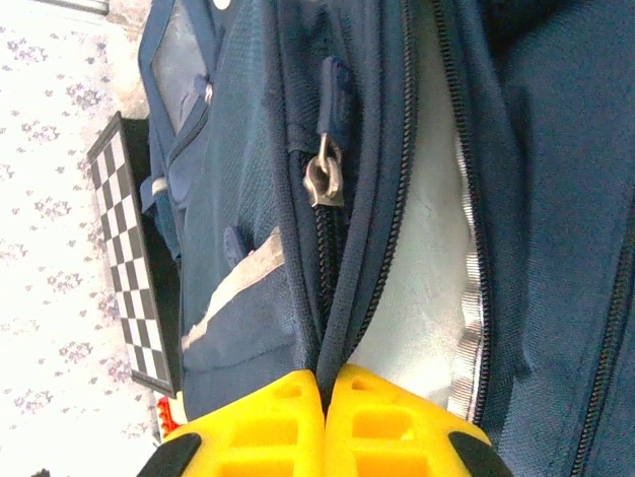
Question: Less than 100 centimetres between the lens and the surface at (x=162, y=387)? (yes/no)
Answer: yes

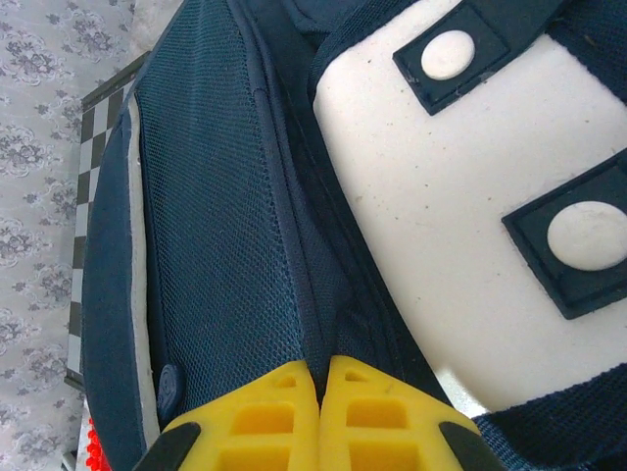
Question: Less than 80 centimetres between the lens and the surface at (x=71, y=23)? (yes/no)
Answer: yes

